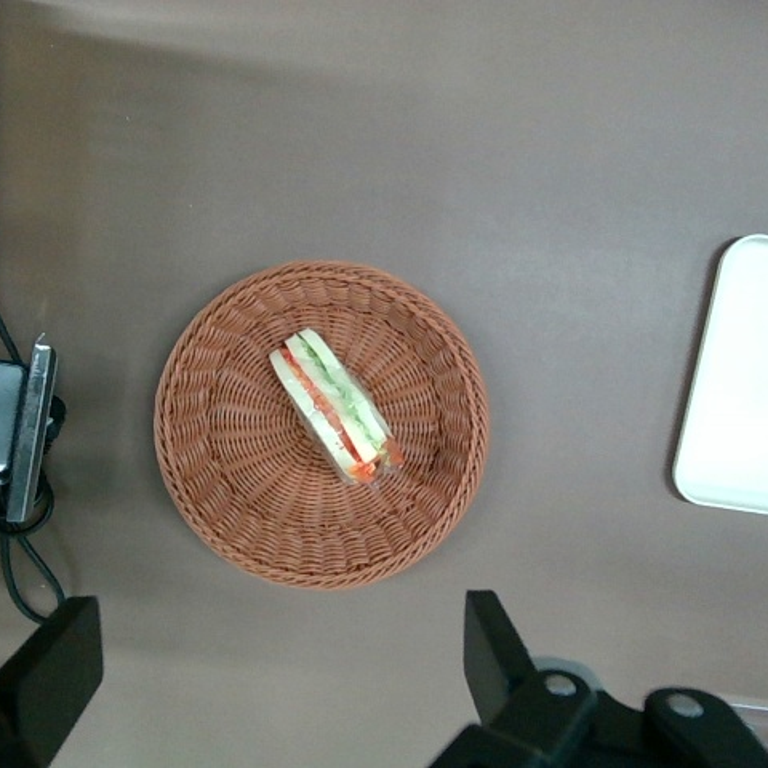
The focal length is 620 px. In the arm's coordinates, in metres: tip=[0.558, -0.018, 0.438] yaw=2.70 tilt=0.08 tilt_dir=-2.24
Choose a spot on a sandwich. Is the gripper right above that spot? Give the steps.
Sandwich: pixel (332, 404)
Where the gripper would land: (344, 421)
Error right in the picture ≈ -0.010 m
Error up in the picture ≈ 0.012 m
Picture right, in the arm's axes = (cos(yaw), sin(yaw)) = (cos(2.70), sin(2.70)) = (-0.904, 0.427)
Picture up, in the arm's axes = (-sin(yaw), cos(yaw)) = (-0.427, -0.904)
Move = error right × picture right + error up × picture up = -0.010 × (-0.904, 0.427) + 0.012 × (-0.427, -0.904) = (0.004, -0.015) m
Target = tip + move = (0.558, -0.018) + (0.004, -0.015) = (0.562, -0.033) m
Length of the move = √(0.004² + (-0.015)²) = 0.016 m
Lined up (within 0.02 m)? 0.016 < 0.02, so yes
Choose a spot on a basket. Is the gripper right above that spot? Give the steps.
Basket: pixel (213, 514)
Where the gripper would land: (344, 421)
Error right in the picture ≈ -0.122 m
Error up in the picture ≈ -0.095 m
Picture right, in the arm's axes = (cos(yaw), sin(yaw)) = (cos(2.70), sin(2.70)) = (-0.904, 0.427)
Picture up, in the arm's axes = (-sin(yaw), cos(yaw)) = (-0.427, -0.904)
Move = error right × picture right + error up × picture up = -0.122 × (-0.904, 0.427) + (-0.095) × (-0.427, -0.904) = (0.151, 0.034) m
Target = tip + move = (0.558, -0.018) + (0.151, 0.034) = (0.709, 0.016) m
Length of the move = √(0.151² + 0.034²) = 0.155 m
Lined up (within 0.02 m)? 0.155 ≥ 0.02, so no
